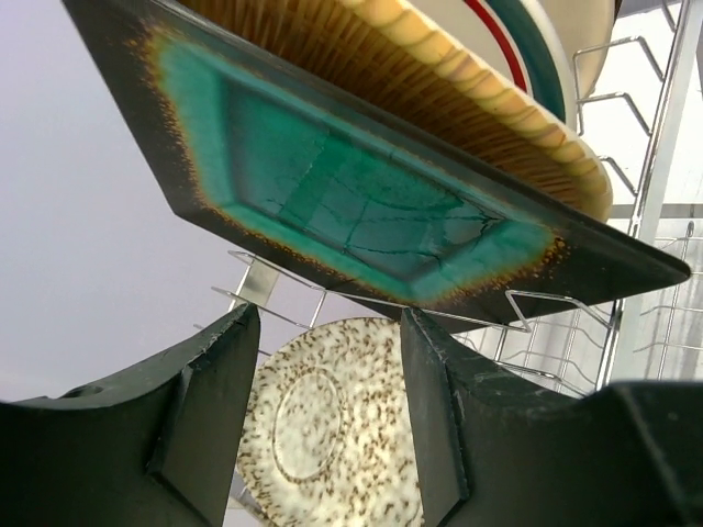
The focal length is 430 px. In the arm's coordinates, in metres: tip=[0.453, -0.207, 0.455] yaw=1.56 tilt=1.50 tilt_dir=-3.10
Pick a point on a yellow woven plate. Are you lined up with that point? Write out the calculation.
Yellow woven plate: pixel (377, 48)
Spot straight below the gripper: (443, 381)
Offset right in the picture: about 0.050 m, ignoring height (the point only appears left of the landing spot because of the viewpoint)
Offset up in the picture: about 0.062 m
Picture right, in the arm's axes = (cos(yaw), sin(yaw)) = (cos(1.56), sin(1.56)) = (0.011, 1.000)
Picture up, in the arm's axes = (-sin(yaw), cos(yaw)) = (-1.000, 0.011)
Move = offset right * picture right + offset up * picture up = 0.050 * (0.011, 1.000) + 0.062 * (-1.000, 0.011) = (-0.061, 0.051) m
Target = tip + move = (0.453, -0.207) + (-0.061, 0.051) = (0.392, -0.156) m
Distance to move = sqrt((-0.061)^2 + 0.051^2) = 0.080 m
Lined up (within 0.02 m)? 0.080 >= 0.02, so no
